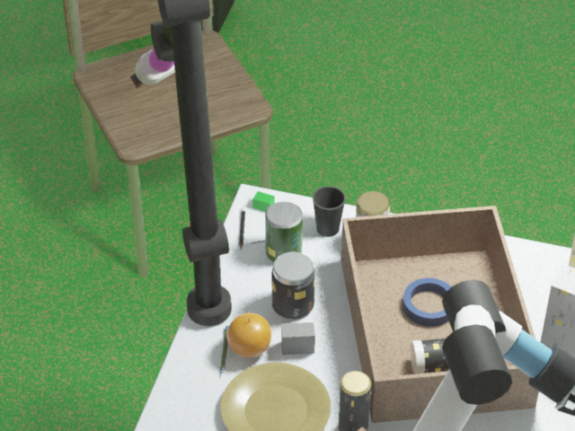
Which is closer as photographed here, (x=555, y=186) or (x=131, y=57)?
(x=131, y=57)

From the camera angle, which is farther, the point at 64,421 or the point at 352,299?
the point at 64,421

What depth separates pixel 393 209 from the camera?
4312 mm

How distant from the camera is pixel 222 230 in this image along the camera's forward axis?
2.659m

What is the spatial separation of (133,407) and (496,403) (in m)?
1.411

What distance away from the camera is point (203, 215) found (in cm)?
261.3

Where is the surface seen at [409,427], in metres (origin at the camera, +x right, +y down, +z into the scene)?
(0.217, 0.380, 2.626)

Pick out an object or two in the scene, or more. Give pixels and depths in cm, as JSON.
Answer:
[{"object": "jar", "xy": [293, 285], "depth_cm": 273.7}, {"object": "plate", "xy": [276, 400], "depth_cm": 266.4}]

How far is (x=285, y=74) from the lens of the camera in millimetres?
4746

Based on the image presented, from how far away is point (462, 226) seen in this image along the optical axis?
9.419 ft

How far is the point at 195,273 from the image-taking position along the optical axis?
107.27 inches

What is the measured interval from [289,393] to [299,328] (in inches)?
4.98

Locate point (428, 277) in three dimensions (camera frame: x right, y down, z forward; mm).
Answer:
(272, 121, 2844)

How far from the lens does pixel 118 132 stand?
386.3cm

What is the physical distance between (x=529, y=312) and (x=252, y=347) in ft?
1.793

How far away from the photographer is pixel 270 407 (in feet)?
8.702

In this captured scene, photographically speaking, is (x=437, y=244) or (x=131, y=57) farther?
(x=131, y=57)

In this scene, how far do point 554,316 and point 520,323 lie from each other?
0.069 metres
